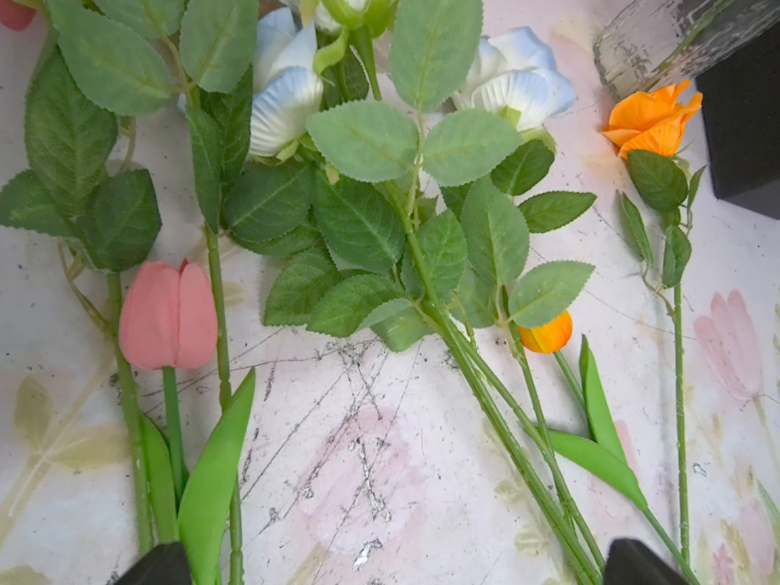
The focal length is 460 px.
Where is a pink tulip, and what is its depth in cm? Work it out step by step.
Pixel: (168, 316)
Edge pixels: (167, 264), (169, 367)
Size in pixels = √((169 - 167)² + (367 - 264)²) = 103 px
Physical size ≈ 3.9 cm
Distance from the camera = focal length × physical size / size in pixels = 460 × 3.9 / 103 = 17.4 cm
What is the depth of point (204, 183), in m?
0.195
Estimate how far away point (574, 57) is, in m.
0.403
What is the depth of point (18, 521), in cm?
17.5
